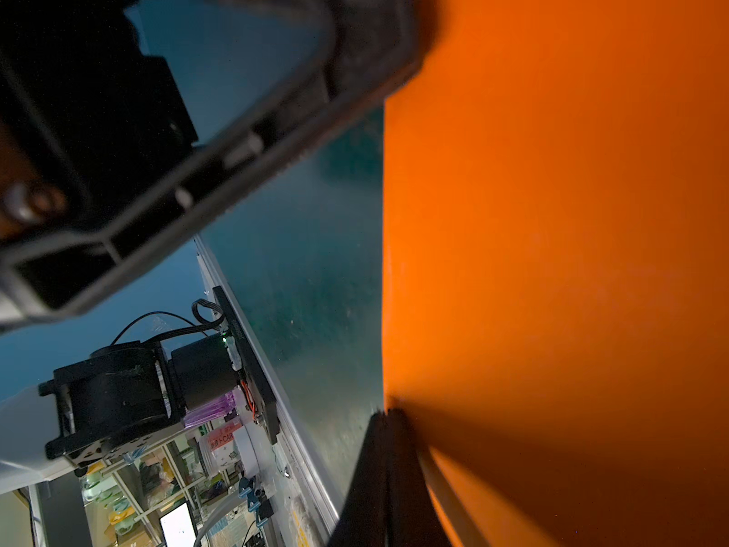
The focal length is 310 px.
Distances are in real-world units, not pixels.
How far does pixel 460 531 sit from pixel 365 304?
0.208 feet

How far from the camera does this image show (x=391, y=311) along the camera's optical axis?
8.1 cm

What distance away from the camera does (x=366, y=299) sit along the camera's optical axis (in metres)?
0.093

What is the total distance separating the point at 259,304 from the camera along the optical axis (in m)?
0.224

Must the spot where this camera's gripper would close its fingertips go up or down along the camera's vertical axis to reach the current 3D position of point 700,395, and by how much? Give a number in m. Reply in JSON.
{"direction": "up", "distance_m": 0.029}

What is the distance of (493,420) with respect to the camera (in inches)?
2.59

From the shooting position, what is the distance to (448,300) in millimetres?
65

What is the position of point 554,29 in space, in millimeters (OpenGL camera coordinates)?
(24, 28, -35)

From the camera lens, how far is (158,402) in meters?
0.299

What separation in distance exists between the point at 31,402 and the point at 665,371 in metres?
0.369

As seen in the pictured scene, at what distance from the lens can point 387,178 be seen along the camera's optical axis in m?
0.067

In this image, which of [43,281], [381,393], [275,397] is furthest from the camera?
[275,397]

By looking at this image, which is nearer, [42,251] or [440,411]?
[42,251]

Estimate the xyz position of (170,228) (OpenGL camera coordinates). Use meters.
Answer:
(-0.034, 0.008, -0.055)

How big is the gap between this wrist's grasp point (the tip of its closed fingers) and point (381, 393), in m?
0.010

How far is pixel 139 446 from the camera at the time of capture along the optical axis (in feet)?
0.982

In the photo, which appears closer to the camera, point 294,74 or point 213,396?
point 294,74

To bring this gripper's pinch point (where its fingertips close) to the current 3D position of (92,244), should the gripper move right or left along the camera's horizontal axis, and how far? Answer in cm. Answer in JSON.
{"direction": "left", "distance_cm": 5.3}

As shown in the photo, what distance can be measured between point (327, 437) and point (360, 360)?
3.37 inches

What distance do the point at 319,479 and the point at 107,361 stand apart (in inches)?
8.72

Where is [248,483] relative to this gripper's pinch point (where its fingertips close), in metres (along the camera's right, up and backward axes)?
(-0.210, -0.307, -0.492)

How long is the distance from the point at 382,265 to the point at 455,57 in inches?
1.87

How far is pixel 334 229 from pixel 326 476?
0.528 ft

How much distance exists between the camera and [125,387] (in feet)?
0.958

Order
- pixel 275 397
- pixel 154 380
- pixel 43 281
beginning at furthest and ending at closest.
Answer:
1. pixel 154 380
2. pixel 275 397
3. pixel 43 281

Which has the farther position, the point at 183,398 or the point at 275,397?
the point at 183,398

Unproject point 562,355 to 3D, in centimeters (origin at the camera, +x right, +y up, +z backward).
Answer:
(3.3, -1.3, -5.0)
